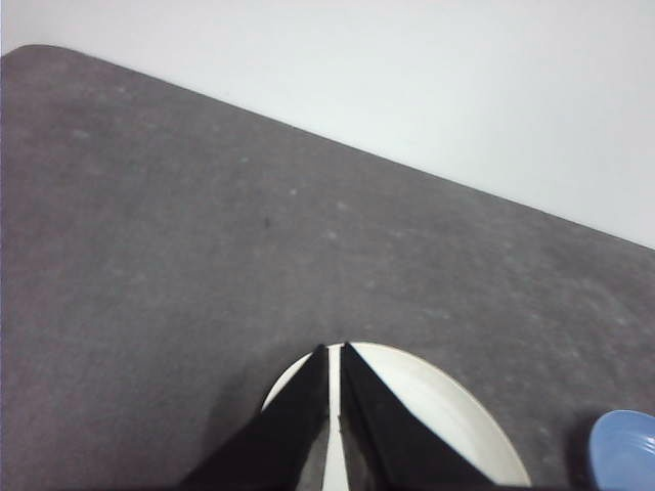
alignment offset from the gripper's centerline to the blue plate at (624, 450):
Right: 26 centimeters; down: 25 centimeters
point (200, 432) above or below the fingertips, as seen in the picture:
Below
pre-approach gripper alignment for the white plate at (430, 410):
Right: 8 centimeters; down: 19 centimeters
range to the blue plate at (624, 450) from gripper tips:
43 centimeters
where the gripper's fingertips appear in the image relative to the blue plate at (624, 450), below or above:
Above
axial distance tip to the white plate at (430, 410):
20 centimeters
